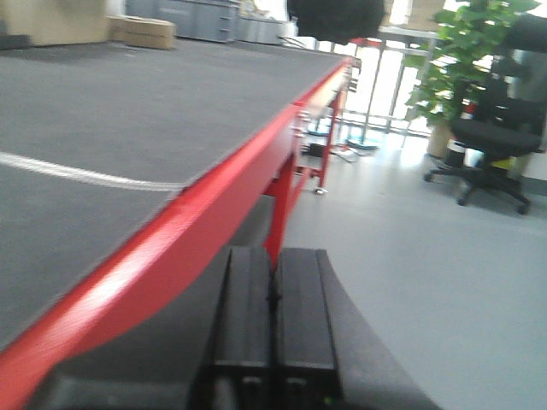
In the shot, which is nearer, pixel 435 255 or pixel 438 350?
pixel 438 350

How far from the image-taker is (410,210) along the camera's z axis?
8.585 ft

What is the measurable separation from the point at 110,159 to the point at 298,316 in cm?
49.3

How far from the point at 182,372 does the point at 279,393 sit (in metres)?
0.020

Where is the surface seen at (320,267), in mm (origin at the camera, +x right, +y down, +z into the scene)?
(14, 22, 107)

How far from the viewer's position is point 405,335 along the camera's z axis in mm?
1536

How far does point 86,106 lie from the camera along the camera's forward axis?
2.535 ft

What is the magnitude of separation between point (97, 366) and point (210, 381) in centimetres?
2.0

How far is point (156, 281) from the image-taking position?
34.9 cm

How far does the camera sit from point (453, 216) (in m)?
2.594

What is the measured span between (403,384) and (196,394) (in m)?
0.032

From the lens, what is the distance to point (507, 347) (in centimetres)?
154.1

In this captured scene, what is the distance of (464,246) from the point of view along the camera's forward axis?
2.243 m

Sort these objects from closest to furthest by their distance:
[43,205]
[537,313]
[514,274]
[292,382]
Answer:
[292,382] < [43,205] < [537,313] < [514,274]

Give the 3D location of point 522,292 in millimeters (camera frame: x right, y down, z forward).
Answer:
(1151, 492, 1881)

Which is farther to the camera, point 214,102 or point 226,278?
point 214,102

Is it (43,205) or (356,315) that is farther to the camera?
(43,205)

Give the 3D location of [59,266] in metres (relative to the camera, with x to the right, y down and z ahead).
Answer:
(-0.150, 0.062, 0.309)

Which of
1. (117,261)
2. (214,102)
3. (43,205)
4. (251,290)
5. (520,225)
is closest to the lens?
(251,290)

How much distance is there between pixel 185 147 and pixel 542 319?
1.773 meters

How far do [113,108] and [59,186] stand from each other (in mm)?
369

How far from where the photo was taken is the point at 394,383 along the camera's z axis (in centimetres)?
6.7

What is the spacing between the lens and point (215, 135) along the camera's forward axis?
687mm
